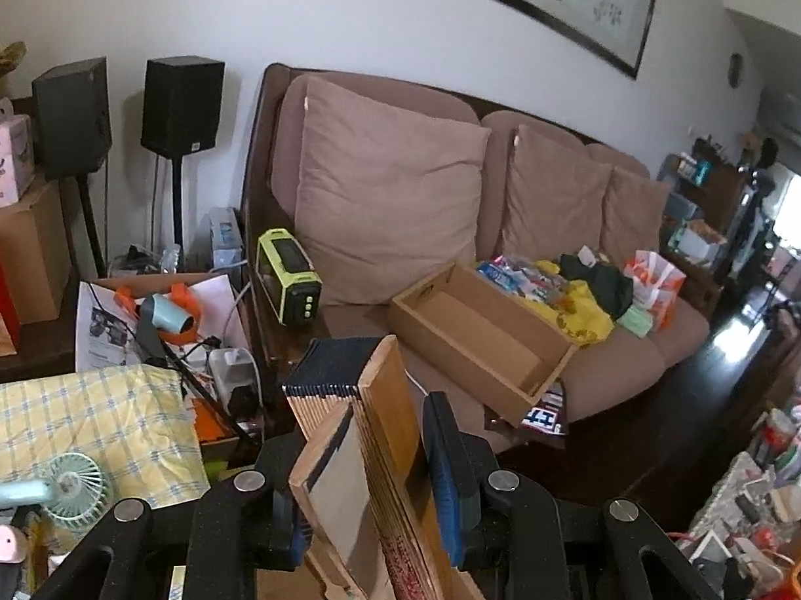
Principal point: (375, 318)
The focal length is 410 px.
Question: What are the camera-frame x, y, z coordinates of the green radio, in centimetres? The axes are x right, y down, z forward.
Answer: -12.4, -3.5, 57.1

